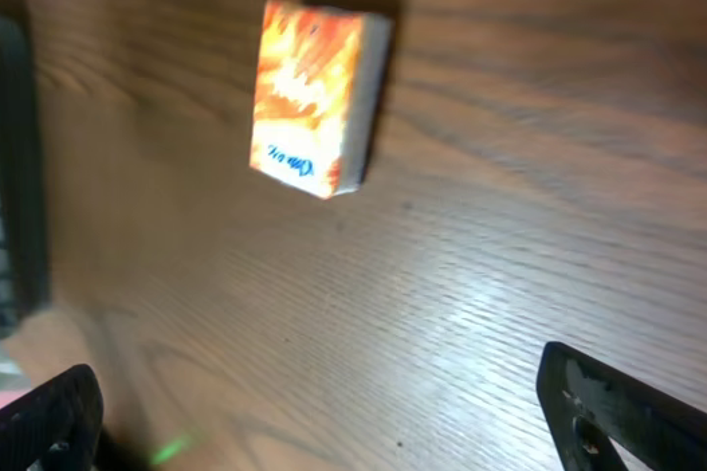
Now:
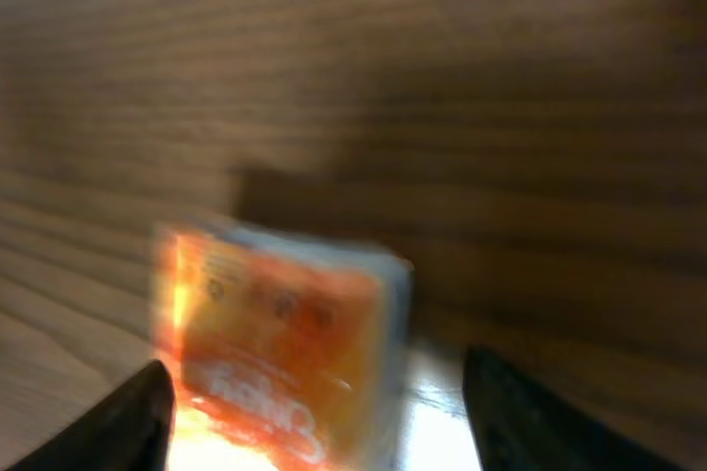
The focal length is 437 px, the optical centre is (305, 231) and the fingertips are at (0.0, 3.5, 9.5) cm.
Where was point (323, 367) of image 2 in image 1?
[331, 60]
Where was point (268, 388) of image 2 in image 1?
[305, 78]
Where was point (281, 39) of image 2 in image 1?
out of view
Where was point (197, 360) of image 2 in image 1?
[271, 69]
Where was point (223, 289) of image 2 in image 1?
[286, 27]
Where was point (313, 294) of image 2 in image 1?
[329, 23]
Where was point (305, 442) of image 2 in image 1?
[319, 103]
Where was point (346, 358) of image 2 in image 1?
[342, 54]
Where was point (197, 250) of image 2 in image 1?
[276, 10]
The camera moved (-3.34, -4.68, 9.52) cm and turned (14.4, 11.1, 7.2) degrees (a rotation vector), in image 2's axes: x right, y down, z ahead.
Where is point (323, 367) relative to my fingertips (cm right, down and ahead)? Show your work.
Match in image 1: (331, 60)
Lens distortion: small
With the camera's turn undone = (331, 60) rotated by (-14.4, -11.1, -7.2) degrees = (233, 180)
Disparity in y = 180 − 367 = -187 px
Pixels from centre = 180 − 231 = -51 px
Depth = (focal length × move down − pixels from centre × move ahead) ÷ disparity = (437 × (-4.68) − (-51) × 9.52) ÷ (-187) = (-2045.16 − (-485.52)) ÷ (-187) = -1559.64 ÷ (-187) = 8.3 cm
Right of the camera = (x − centre x) × depth ÷ focal length = (323 − 305) × 8.3 ÷ 437 = 0.3 cm
Down from the camera = (y − centre y) × depth ÷ focal length = (367 − 231) × 8.3 ÷ 437 = 2.6 cm
From the fingertips = (right, down, depth) − fingertips = (0.3, 2.6, 8.3) − (0.0, 3.5, 9.5) = (0.3, -0.9, -1.2) cm
Would closing now pinch that exact spot? maybe
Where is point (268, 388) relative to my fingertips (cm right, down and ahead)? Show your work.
Match in image 1: (305, 78)
Lens distortion: small
With the camera's turn undone = (305, 78) rotated by (-14.4, -11.1, -7.2) degrees = (209, 198)
Disparity in y = 198 − 388 = -190 px
Pixels from centre = 198 − 231 = -33 px
Depth = (focal length × move down − pixels from centre × move ahead) ÷ disparity = (437 × (-4.68) − (-33) × 9.52) ÷ (-190) = (-2045.16 − (-314.16)) ÷ (-190) = -1731 ÷ (-190) = 9.1 cm
Right of the camera = (x − centre x) × depth ÷ focal length = (268 − 305) × 9.1 ÷ 437 = -0.8 cm
Down from the camera = (y − centre y) × depth ÷ focal length = (388 − 231) × 9.1 ÷ 437 = 3.3 cm
From the fingertips = (right, down, depth) − fingertips = (-0.8, 3.3, 9.1) − (0.0, 3.5, 9.5) = (-0.8, -0.2, -0.4) cm
Would closing now pinch that exact spot? yes
